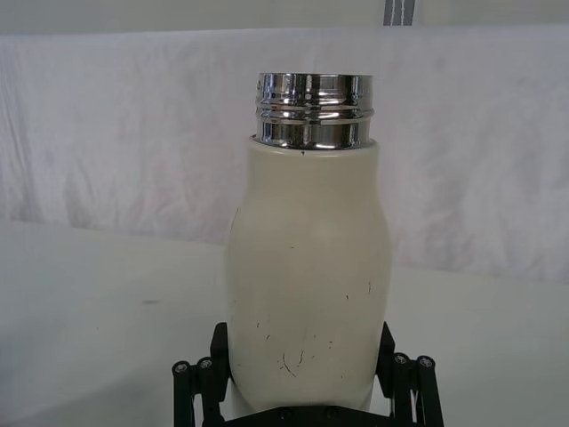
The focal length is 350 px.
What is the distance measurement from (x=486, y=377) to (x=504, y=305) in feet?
0.433

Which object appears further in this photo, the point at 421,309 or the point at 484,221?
the point at 484,221

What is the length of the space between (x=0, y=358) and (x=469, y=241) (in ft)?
1.850

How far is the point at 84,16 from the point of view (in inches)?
29.20

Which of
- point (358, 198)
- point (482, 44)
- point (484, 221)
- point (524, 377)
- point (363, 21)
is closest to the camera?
point (358, 198)

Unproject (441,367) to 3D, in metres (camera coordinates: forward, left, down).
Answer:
(0.298, -0.131, 0.127)

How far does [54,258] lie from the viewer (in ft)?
1.620

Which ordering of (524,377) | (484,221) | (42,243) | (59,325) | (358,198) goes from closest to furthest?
(358,198), (524,377), (59,325), (484,221), (42,243)

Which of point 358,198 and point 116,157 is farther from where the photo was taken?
point 116,157

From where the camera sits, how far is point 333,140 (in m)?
0.113

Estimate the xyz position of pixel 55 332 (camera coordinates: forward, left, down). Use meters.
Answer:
(0.338, 0.227, 0.110)

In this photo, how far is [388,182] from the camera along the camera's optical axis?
50.5 centimetres

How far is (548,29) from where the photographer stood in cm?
42.2

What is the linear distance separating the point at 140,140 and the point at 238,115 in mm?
176

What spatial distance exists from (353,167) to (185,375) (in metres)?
0.109

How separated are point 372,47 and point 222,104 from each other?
0.224m

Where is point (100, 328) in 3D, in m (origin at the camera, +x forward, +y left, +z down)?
(0.344, 0.187, 0.109)

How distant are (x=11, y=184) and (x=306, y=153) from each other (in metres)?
0.765

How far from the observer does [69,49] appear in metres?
0.550

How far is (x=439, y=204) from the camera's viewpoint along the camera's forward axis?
1.642 feet

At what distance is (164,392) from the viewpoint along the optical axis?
27.0 centimetres

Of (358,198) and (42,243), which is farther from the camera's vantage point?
(42,243)

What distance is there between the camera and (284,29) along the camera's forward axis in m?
0.473
